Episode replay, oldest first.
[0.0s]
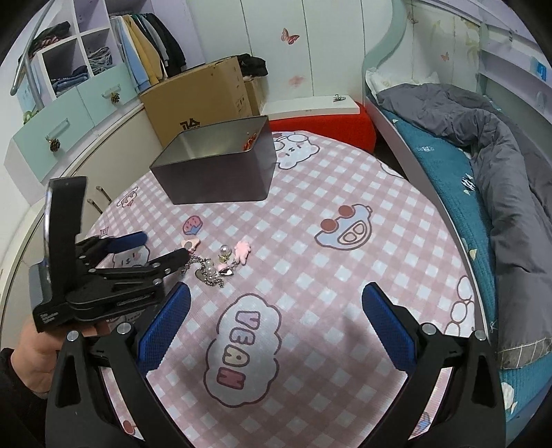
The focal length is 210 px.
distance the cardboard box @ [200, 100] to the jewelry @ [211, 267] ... 875 millimeters
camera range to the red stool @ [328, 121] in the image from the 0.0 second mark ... 1174 millimeters
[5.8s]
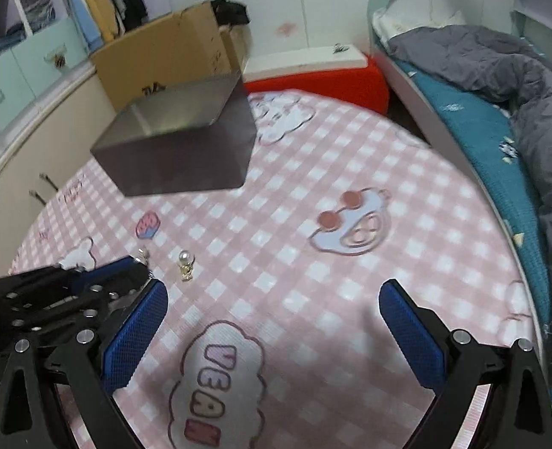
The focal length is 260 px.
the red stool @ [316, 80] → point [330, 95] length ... 120 millimeters
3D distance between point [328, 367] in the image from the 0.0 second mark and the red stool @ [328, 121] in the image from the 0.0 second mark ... 1314 millimeters
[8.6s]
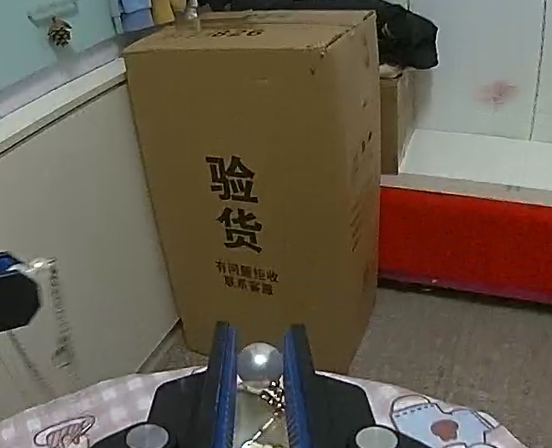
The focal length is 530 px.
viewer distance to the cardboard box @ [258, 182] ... 1025 millimeters
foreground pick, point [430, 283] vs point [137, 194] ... Point [137, 194]
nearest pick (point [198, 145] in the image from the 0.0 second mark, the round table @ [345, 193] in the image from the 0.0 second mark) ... The round table @ [345, 193] in the image from the 0.0 second mark
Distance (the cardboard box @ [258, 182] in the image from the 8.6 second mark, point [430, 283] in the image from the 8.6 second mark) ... 675 millimeters
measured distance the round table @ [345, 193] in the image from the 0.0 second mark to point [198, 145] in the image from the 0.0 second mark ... 230 millimeters
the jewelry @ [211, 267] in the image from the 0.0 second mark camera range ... 198 millimeters
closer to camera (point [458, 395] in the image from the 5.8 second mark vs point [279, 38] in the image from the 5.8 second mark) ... Point [458, 395] in the image from the 5.8 second mark
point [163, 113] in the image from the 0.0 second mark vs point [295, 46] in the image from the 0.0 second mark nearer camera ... Point [163, 113] in the image from the 0.0 second mark
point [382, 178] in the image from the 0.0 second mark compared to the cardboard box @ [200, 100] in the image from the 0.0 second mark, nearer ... Point [382, 178] in the image from the 0.0 second mark
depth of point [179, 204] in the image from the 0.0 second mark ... 278 millimeters
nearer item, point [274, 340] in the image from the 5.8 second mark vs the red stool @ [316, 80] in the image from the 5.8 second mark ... Point [274, 340] in the image from the 5.8 second mark
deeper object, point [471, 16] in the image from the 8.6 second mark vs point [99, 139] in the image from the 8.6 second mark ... Point [471, 16] in the image from the 8.6 second mark
